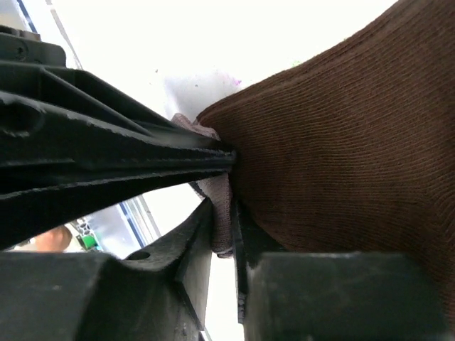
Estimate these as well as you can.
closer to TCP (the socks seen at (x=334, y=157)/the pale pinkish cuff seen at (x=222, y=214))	the pale pinkish cuff
